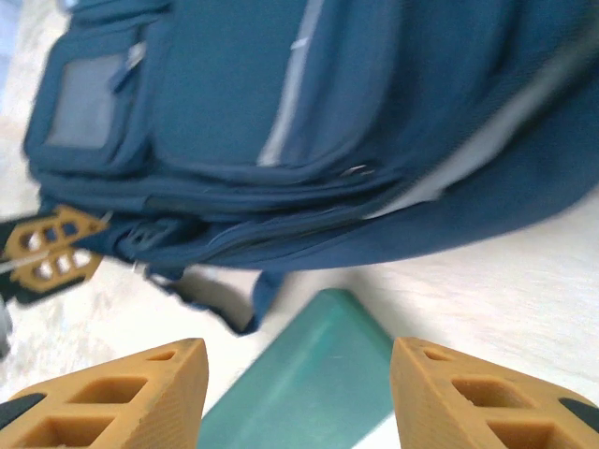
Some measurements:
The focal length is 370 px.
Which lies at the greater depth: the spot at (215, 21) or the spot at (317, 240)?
The spot at (215, 21).
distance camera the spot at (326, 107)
17.2 centimetres.
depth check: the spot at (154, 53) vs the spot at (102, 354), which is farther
The spot at (102, 354).
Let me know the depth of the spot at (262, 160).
18.8 centimetres.
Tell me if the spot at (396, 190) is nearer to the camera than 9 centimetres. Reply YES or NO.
NO.
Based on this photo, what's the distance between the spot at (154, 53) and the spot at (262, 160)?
13.5 centimetres.
